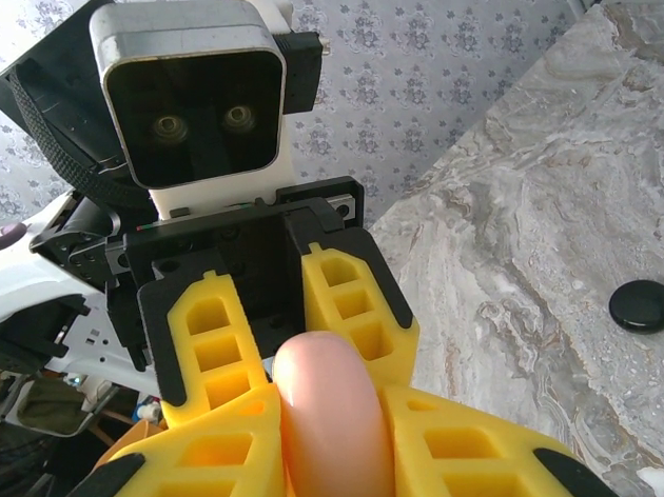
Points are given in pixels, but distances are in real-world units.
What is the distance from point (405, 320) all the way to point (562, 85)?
61.8cm

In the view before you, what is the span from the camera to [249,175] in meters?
0.134

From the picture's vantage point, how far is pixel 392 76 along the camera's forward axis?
0.670m

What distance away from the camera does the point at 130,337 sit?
0.491 ft

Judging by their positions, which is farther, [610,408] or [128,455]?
[610,408]

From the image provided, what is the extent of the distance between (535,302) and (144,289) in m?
0.428

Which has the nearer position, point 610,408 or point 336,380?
point 336,380

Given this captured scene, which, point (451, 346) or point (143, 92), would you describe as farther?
point (451, 346)

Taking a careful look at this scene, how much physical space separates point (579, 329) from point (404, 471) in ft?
1.310

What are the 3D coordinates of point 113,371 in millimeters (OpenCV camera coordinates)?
(-238, 134, 446)

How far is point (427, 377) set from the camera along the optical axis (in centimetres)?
48.7

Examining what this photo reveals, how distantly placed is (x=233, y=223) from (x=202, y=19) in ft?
0.188

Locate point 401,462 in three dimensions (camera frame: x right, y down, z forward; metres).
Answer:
(0.011, 0.034, 0.066)

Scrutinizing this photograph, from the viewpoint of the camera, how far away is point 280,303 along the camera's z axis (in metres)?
0.147

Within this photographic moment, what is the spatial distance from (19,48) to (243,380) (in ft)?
2.177

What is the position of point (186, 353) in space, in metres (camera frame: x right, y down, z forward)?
(-0.034, 0.024, 0.096)

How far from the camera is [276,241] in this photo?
0.441ft

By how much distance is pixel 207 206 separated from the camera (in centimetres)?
13.3

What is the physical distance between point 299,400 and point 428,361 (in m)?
0.451

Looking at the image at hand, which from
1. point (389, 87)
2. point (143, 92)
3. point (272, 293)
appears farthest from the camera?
point (389, 87)

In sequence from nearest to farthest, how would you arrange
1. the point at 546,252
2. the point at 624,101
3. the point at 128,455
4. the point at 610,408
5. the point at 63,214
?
1. the point at 128,455
2. the point at 63,214
3. the point at 610,408
4. the point at 546,252
5. the point at 624,101

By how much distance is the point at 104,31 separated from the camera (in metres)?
0.082

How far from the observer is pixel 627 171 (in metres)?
0.439
